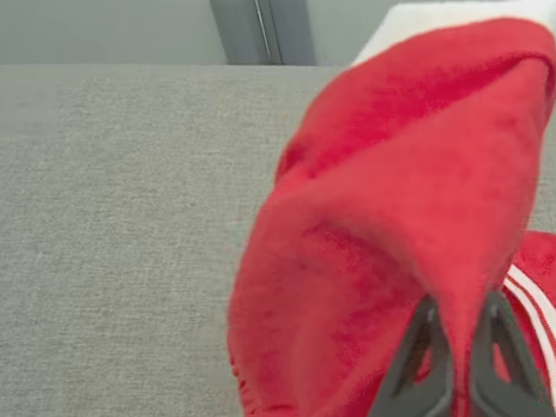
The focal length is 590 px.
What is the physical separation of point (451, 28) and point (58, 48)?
0.730m

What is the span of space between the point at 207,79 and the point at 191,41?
35.9cm

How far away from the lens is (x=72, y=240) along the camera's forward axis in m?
0.318

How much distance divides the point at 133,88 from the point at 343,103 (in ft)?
0.998

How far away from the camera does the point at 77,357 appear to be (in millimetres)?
275

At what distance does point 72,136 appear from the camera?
37.2cm

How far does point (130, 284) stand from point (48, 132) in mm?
127

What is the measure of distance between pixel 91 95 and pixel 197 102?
6.4 cm

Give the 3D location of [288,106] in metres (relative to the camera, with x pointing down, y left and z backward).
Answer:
(-0.061, -0.008, -0.370)

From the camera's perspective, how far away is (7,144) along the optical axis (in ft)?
1.226

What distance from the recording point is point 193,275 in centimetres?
29.3

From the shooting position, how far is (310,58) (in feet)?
2.409

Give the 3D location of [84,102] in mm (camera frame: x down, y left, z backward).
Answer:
(-61, 110, -396)

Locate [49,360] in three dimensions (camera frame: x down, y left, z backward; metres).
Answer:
(0.066, 0.094, -0.277)

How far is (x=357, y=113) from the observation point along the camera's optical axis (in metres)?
0.120

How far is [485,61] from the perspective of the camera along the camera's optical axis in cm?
10.9

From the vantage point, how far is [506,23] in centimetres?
11.2
